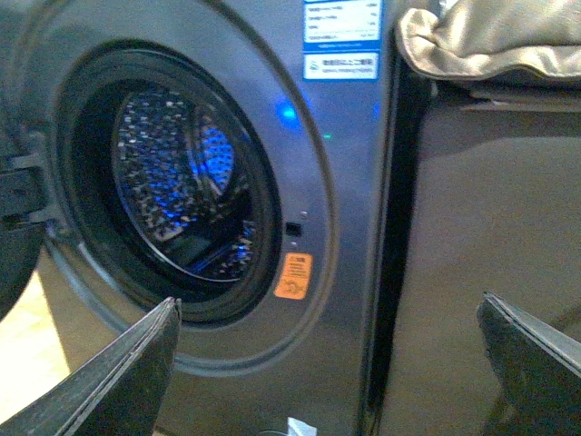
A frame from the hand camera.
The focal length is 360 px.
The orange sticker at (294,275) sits 406mm from the camera.
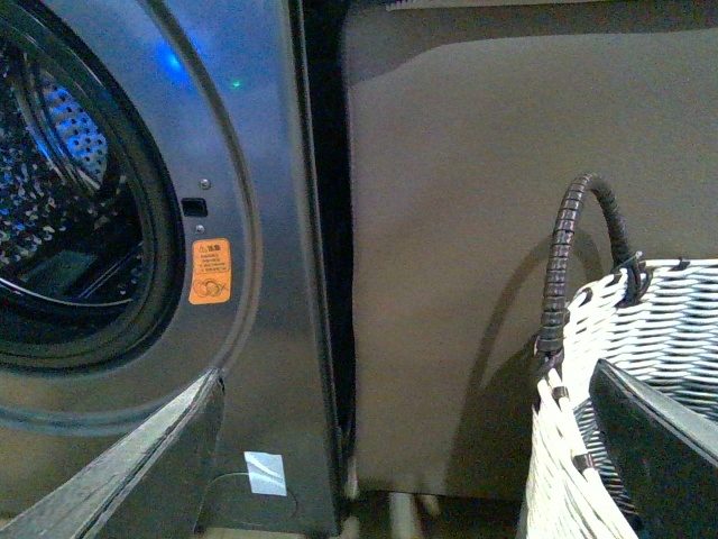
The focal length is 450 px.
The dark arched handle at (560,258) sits 221mm from the camera.
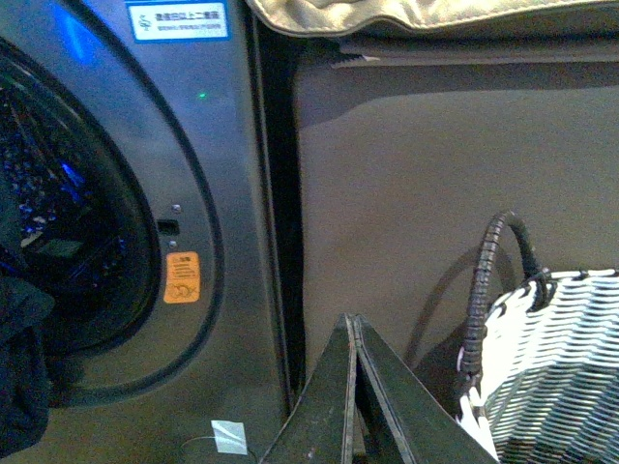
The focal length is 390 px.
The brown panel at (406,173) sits 313mm from the camera.
